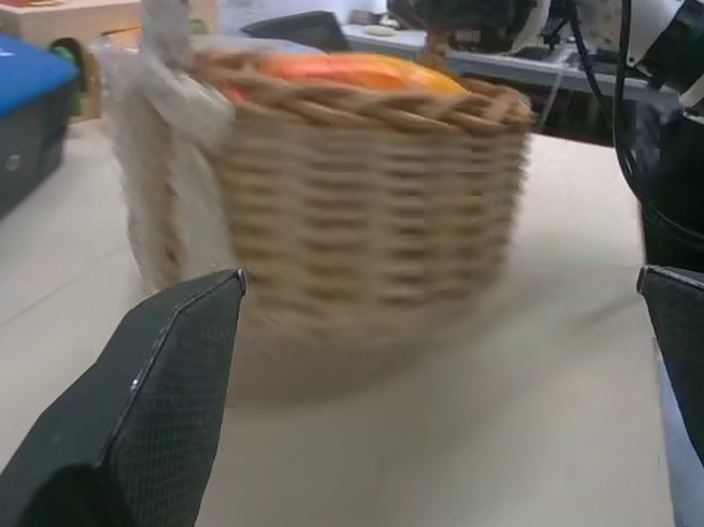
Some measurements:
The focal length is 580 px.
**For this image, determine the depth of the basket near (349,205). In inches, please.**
8.7

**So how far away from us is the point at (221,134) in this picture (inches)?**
8.0

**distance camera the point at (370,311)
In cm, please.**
24.4

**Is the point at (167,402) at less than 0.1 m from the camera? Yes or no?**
yes

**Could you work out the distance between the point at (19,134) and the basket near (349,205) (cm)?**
33.8

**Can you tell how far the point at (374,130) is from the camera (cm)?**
20.7

